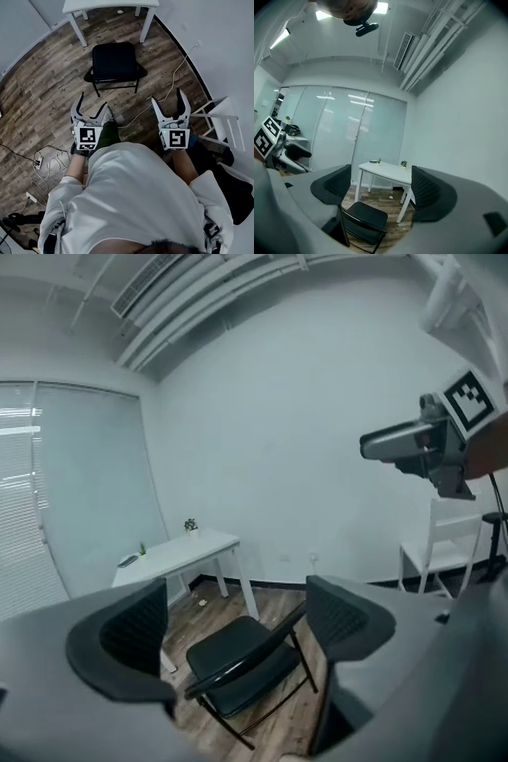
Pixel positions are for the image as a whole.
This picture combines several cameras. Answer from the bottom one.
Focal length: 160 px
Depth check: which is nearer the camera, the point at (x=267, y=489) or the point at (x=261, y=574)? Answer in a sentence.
Between the point at (x=261, y=574) and the point at (x=267, y=489), the nearer to the camera turns out to be the point at (x=267, y=489).

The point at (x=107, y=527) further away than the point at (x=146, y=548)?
No

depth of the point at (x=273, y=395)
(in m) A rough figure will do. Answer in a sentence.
The depth at the point at (x=273, y=395) is 1.2 meters.

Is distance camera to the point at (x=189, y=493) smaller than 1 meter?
No

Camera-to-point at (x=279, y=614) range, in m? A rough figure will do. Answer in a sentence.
The depth at the point at (x=279, y=614) is 1.3 meters.

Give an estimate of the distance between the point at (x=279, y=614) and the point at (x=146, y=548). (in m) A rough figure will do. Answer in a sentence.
In the real scene, the point at (x=279, y=614) and the point at (x=146, y=548) are separated by 1.4 meters, point to point.

